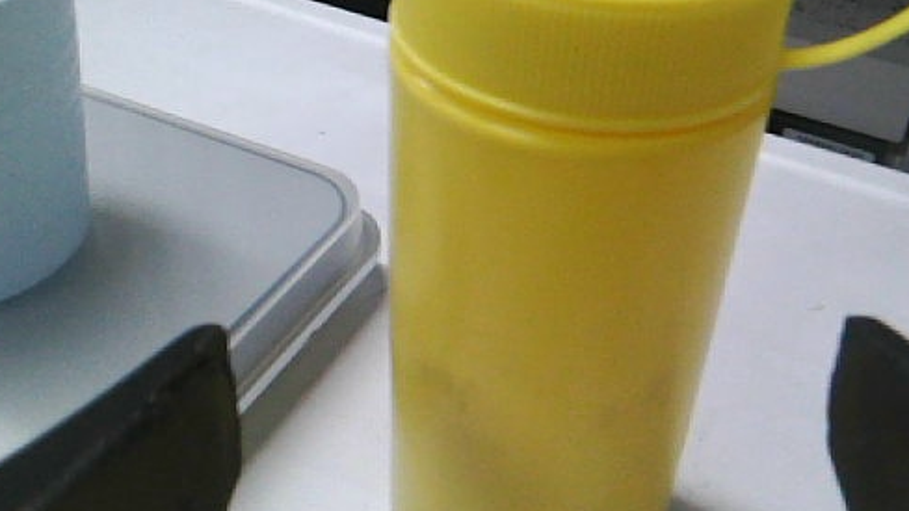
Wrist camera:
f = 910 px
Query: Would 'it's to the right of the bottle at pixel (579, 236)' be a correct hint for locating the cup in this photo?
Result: No
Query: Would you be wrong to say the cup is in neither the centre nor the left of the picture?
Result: Yes
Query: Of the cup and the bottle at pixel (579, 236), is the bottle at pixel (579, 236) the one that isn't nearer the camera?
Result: No
